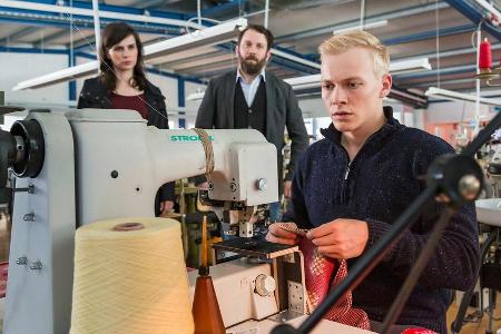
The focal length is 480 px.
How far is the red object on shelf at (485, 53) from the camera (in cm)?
261.7
